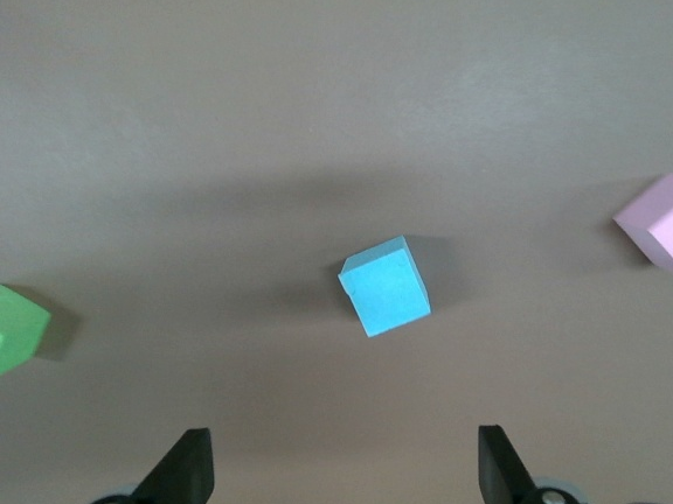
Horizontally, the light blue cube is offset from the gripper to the right.
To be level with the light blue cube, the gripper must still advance 22cm.
